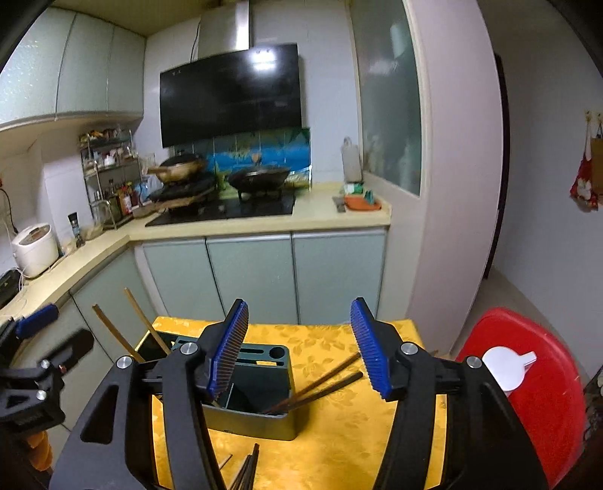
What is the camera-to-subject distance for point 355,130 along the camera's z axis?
1.214 metres

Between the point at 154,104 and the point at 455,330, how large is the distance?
210.8cm

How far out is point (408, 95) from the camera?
54.2 centimetres

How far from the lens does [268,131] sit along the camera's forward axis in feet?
4.013

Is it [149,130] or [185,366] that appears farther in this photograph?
[149,130]

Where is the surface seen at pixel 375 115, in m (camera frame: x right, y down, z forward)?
(0.355, -0.617, 0.924)

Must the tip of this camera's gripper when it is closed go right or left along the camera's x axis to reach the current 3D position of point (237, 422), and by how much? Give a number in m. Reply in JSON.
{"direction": "left", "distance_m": 0.082}

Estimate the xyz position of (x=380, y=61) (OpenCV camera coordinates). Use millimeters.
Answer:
(339, -781, 698)

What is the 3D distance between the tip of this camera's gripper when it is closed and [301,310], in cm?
95.9

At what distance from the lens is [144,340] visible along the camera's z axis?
257mm

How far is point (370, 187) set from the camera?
1.114 metres

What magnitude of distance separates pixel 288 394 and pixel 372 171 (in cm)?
108.3

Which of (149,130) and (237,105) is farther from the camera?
(149,130)

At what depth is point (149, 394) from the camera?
60mm

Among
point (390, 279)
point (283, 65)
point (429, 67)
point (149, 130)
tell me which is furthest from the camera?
point (149, 130)

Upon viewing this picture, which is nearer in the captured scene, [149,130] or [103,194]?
[103,194]

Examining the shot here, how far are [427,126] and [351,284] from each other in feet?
2.313

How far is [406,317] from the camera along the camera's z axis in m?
0.728

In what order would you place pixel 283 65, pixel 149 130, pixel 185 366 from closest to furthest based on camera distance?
1. pixel 185 366
2. pixel 283 65
3. pixel 149 130

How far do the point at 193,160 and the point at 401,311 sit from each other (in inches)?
44.75

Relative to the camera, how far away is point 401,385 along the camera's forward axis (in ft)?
0.195

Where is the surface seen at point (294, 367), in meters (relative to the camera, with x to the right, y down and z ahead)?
(-0.010, 0.229, 0.402)

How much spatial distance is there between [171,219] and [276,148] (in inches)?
27.96

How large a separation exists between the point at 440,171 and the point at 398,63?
41.4cm

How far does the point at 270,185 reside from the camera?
1044mm

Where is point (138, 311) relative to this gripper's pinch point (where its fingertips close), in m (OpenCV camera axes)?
(-0.195, 0.041, 0.094)

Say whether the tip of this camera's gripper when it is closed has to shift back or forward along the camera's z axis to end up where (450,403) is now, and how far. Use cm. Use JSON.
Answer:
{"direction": "back", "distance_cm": 7.2}
